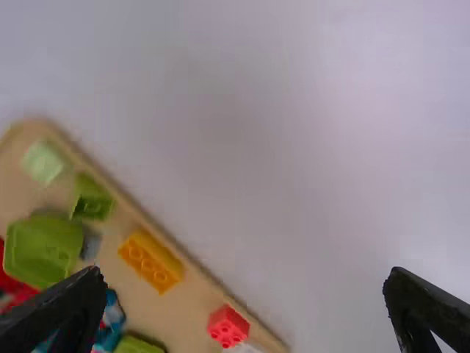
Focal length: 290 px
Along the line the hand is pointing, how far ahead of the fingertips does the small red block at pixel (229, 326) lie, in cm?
12.0
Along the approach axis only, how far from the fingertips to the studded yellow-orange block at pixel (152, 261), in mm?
136
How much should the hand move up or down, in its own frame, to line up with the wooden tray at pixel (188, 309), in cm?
down 19.4
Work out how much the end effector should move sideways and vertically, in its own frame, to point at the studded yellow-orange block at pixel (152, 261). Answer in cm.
left 8.4 / down 11.4
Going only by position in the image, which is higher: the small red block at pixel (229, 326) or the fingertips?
the fingertips
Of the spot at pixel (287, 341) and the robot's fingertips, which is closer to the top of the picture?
the robot's fingertips
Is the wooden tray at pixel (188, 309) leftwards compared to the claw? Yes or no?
yes
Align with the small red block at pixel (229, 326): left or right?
left
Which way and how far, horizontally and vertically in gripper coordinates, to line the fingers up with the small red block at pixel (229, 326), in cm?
left 1.2 / down 18.3
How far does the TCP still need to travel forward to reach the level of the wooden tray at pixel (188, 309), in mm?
148
